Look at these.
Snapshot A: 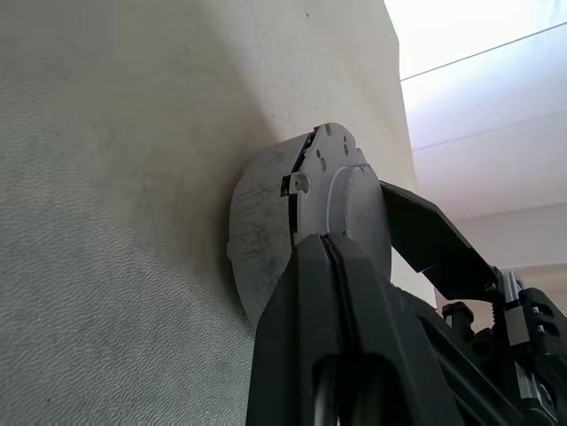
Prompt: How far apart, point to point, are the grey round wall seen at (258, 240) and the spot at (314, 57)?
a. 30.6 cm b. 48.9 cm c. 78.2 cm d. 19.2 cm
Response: d

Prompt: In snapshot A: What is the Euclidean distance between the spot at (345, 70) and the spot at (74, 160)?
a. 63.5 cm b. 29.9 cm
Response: b

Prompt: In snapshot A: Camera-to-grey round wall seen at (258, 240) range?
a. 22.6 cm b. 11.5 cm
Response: b

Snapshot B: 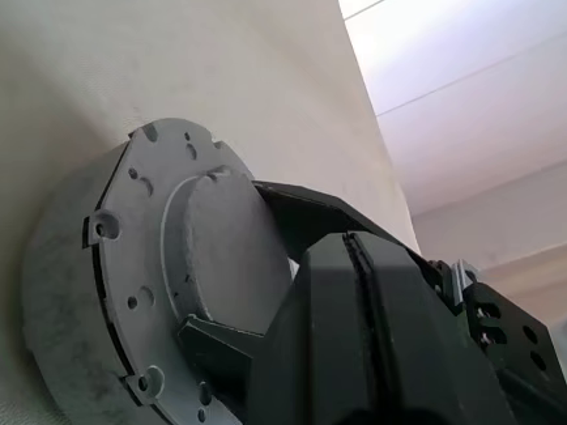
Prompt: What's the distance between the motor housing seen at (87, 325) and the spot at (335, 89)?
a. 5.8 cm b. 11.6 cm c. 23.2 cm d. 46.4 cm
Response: d

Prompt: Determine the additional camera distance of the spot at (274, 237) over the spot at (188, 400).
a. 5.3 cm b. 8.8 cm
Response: a

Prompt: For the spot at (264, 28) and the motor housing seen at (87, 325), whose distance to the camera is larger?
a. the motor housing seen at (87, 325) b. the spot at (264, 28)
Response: b

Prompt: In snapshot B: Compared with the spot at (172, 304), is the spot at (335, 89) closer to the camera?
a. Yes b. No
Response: b

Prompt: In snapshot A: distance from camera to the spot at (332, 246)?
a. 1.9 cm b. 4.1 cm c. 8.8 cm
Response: c

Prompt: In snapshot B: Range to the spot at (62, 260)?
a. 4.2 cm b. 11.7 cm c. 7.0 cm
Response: b

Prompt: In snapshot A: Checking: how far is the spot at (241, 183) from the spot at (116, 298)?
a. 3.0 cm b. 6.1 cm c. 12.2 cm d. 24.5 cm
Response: b

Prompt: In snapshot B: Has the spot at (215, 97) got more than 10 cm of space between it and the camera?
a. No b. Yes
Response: b

